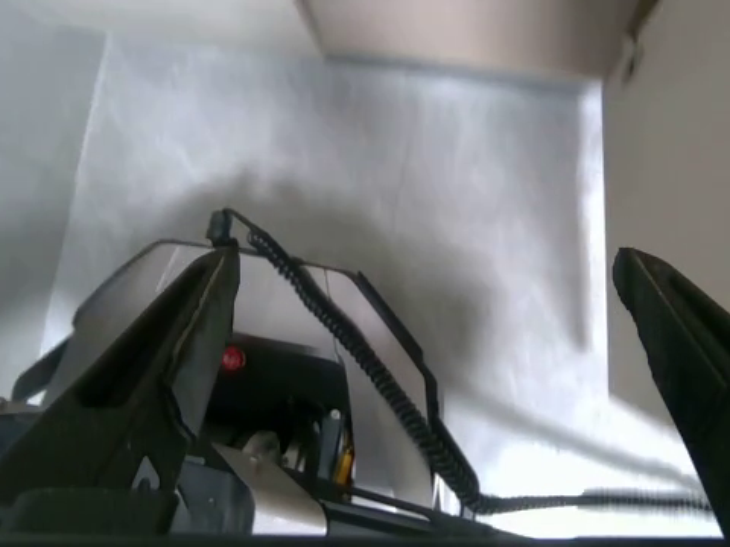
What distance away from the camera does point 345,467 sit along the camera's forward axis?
52.1 centimetres

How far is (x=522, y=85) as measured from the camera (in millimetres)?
766

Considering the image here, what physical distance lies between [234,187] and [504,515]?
679 mm

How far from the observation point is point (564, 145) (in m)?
0.76

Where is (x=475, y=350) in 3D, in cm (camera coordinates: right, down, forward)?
(17.2, 11.8, 75.4)

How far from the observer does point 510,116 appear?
2.546 feet

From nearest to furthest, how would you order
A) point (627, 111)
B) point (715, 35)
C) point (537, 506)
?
point (715, 35) → point (627, 111) → point (537, 506)

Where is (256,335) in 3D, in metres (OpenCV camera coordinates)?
(-0.120, 0.069, 0.567)

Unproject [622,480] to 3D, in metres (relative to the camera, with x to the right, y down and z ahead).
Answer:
(0.377, 0.302, 0.696)

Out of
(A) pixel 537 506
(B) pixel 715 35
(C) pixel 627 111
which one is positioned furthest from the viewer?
(A) pixel 537 506

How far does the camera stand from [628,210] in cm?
49.4

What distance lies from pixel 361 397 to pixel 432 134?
0.46 metres

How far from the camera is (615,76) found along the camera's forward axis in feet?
1.81

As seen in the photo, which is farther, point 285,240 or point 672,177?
point 285,240

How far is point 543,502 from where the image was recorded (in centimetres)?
71.6

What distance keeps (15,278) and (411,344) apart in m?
0.67

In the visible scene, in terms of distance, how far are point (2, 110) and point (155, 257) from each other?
39.4cm

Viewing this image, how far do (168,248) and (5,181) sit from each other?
1.256 ft

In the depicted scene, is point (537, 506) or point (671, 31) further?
point (537, 506)

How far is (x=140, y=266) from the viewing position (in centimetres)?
59.3

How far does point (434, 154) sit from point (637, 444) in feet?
1.75

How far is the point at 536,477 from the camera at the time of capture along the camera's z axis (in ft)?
2.36

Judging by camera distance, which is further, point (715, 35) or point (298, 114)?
point (298, 114)
